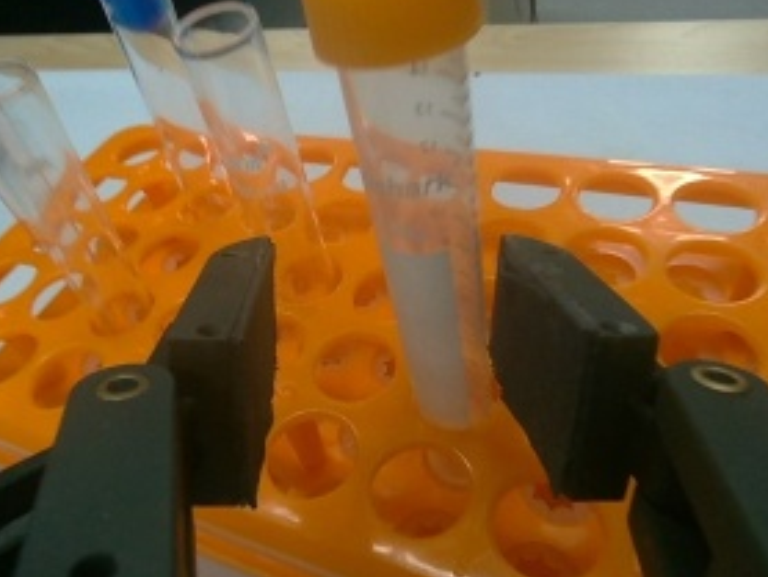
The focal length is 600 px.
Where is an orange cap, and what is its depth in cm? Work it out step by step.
Location: (393, 9)
Edges: (305, 13), (482, 13)
Apparent size = 482 - 305 = 177 px
Real size ≈ 2.0 cm
Distance = focal length × real size / apparent size = 600 × 2.0 / 177 = 6.8 cm
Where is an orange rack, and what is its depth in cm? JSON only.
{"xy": [410, 525], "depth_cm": 10.8}
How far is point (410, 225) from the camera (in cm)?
8.7
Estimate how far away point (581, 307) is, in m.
0.072
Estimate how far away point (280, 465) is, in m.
0.120
